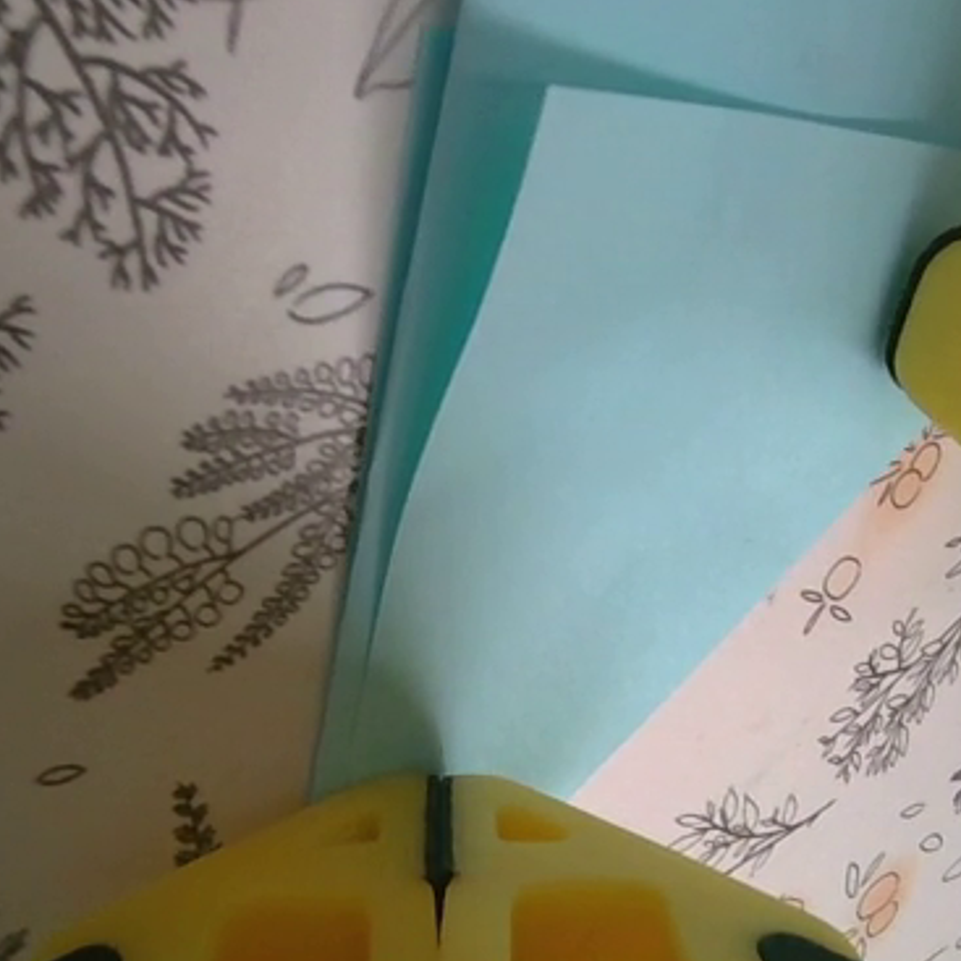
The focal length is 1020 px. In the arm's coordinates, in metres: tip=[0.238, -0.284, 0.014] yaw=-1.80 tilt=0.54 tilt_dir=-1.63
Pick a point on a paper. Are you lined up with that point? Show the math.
Paper: pixel (697, 425)
Spot straight below the gripper: (426, 813)
Offset right in the picture ≈ 0.028 m
Offset up in the picture ≈ 0.034 m
Picture right, in the arm's axes = (cos(yaw), sin(yaw)) = (cos(-1.80), sin(-1.80)) = (-0.227, -0.974)
Picture up, in the arm's axes = (-sin(yaw), cos(yaw)) = (0.974, -0.227)
Move = offset right * picture right + offset up * picture up = 0.028 * (-0.227, -0.974) + 0.034 * (0.974, -0.227) = (0.027, -0.035) m
Target = tip + move = (0.238, -0.284) + (0.027, -0.035) = (0.265, -0.319) m
Distance to move = sqrt(0.027^2 + (-0.035)^2) = 0.044 m
Lined up (within 0.02 m)? 0.044 >= 0.02, so no
